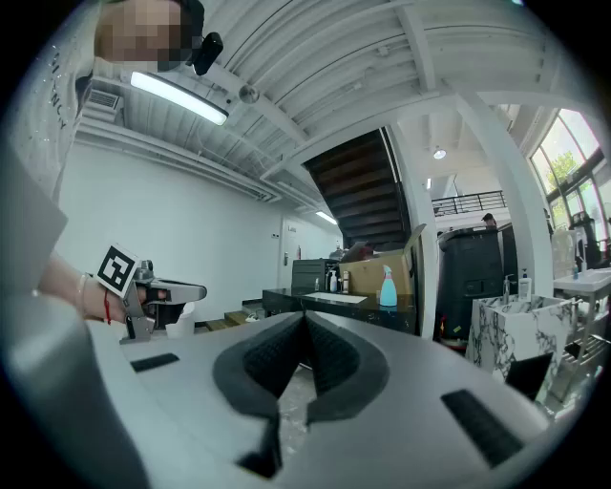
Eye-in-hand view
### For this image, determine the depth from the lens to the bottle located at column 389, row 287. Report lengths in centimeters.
63.3 cm or so.

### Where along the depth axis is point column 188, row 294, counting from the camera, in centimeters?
That's 19.6 cm.

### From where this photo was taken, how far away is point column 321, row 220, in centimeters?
I'd estimate 469.6 cm.

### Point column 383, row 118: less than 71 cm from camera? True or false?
false

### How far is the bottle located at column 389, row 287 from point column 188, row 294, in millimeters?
Best guess: 762 mm.

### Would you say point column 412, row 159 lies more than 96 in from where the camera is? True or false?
false

